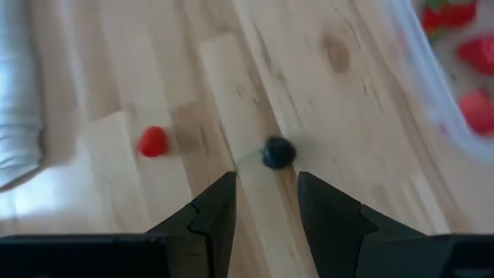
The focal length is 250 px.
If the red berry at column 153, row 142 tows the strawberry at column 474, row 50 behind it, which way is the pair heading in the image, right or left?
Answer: Left.
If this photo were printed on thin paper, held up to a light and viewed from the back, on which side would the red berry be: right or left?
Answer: Right.
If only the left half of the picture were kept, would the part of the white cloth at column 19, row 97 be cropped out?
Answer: No.
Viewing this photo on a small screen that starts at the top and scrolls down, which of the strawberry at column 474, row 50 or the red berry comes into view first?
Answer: The strawberry.
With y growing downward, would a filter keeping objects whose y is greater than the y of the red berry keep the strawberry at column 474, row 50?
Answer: No.
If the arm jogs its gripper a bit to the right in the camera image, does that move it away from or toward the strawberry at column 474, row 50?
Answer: Toward.
